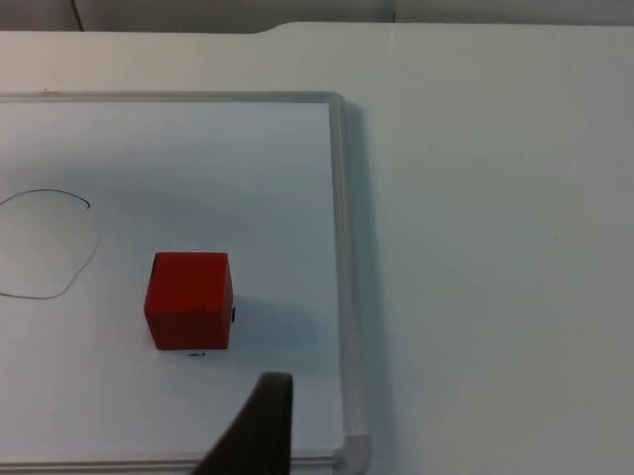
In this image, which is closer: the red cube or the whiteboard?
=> red cube
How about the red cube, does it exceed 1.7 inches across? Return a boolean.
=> True
